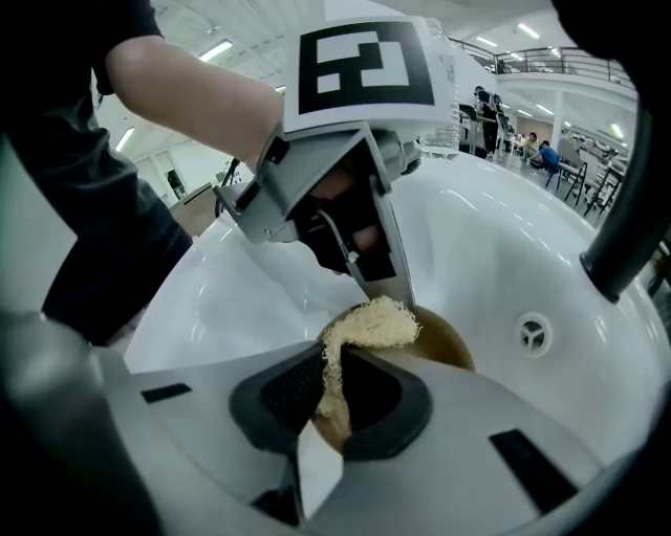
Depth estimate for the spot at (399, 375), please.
2.3 in.
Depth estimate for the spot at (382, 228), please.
2.7 in.
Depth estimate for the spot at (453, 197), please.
5.7 in.
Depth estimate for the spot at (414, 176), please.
7.0 in.
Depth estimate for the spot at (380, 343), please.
3.5 in.
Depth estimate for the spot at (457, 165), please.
6.7 in.
